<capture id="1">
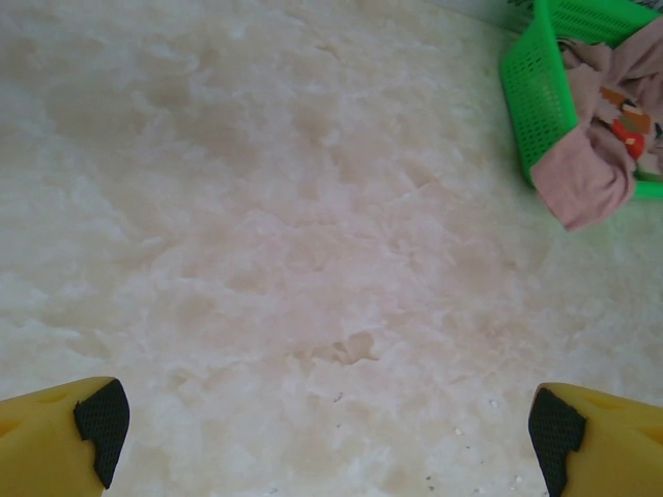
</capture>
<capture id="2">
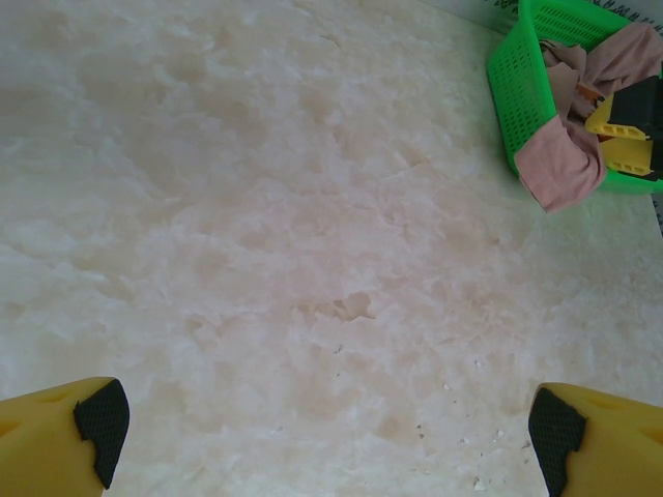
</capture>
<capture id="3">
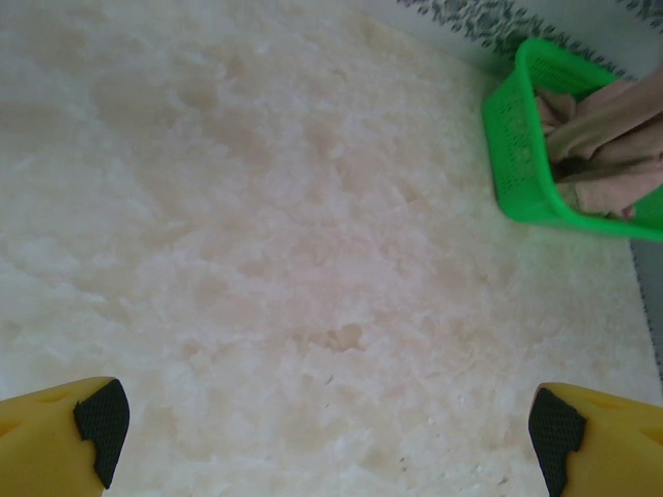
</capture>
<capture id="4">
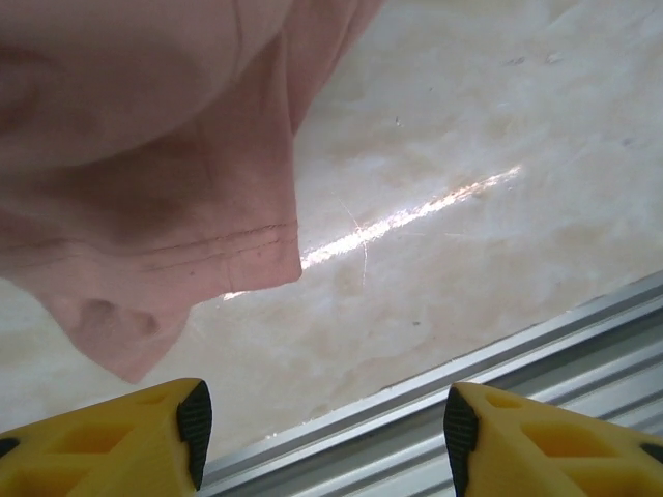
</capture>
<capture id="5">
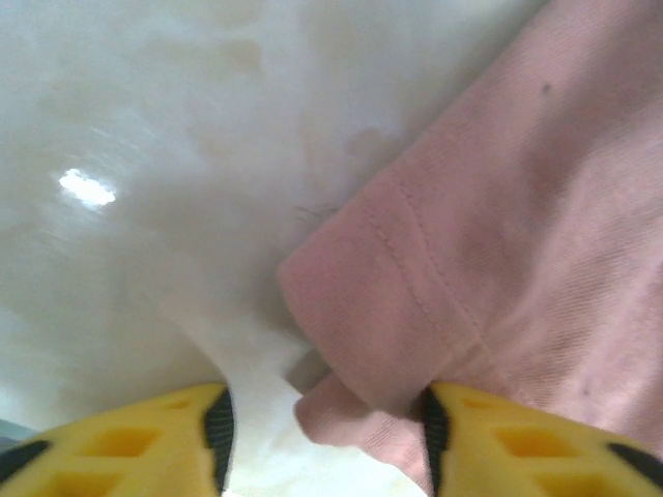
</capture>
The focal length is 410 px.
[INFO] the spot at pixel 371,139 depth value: 0.07 m
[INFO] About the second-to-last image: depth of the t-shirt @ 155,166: 0.13 m
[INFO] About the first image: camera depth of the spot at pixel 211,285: 0.32 m
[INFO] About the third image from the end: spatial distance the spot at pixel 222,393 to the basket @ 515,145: 0.46 m
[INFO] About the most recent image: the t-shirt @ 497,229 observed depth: 0.08 m
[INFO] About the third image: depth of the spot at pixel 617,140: 0.51 m
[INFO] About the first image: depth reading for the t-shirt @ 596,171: 0.40 m
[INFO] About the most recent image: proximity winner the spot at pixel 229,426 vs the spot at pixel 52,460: the spot at pixel 52,460
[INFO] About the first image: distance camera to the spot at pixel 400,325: 0.38 m
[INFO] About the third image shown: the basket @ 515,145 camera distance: 0.52 m
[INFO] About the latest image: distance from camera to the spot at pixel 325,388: 0.09 m
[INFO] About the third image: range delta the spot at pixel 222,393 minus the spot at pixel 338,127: -0.13 m
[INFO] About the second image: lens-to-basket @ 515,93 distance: 0.51 m
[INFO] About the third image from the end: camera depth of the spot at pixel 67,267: 0.30 m
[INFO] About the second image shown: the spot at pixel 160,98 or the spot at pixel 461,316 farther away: the spot at pixel 461,316
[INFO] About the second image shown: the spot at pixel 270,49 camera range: 0.43 m
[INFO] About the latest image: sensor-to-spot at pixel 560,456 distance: 0.06 m
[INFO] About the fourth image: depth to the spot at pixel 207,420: 0.09 m
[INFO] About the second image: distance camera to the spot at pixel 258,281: 0.36 m
